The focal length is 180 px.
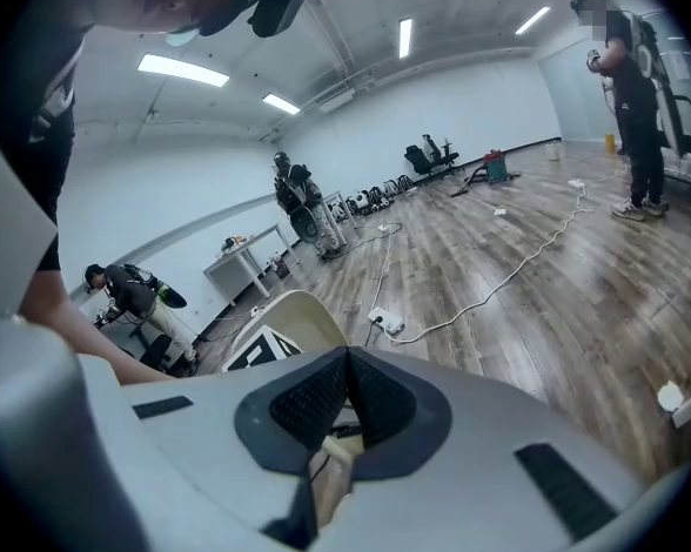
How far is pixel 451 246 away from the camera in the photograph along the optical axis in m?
1.281

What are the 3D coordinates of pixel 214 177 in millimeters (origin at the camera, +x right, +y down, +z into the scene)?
(-2504, -1815, 2631)

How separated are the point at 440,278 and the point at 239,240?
3200 millimetres

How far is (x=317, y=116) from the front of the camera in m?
3.747

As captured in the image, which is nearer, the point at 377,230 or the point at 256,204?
the point at 377,230

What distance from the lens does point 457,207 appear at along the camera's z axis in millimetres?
1836

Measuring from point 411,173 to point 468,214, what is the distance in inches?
131.56

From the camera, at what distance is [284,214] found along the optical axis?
14.331ft

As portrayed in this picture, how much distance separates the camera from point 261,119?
3.146m

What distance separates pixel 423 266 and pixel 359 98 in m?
4.907

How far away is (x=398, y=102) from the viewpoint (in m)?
3.159

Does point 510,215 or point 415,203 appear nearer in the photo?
point 510,215

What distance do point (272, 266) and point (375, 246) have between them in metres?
1.559

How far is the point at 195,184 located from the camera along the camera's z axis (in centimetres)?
229.2

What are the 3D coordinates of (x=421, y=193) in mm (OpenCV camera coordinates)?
(1548, -1670, 3220)

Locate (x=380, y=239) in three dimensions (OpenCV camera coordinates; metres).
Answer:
(0.433, -0.459, 2.152)

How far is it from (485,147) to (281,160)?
16.426ft

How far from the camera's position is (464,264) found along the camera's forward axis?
1.039 m

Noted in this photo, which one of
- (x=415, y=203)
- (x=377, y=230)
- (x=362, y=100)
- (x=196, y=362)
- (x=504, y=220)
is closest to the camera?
(x=504, y=220)

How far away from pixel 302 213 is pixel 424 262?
4.917 feet

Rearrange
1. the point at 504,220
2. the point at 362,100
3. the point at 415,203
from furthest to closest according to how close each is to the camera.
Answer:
the point at 362,100 > the point at 415,203 > the point at 504,220

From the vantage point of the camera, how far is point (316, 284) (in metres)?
1.909

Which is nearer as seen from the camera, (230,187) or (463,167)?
(230,187)
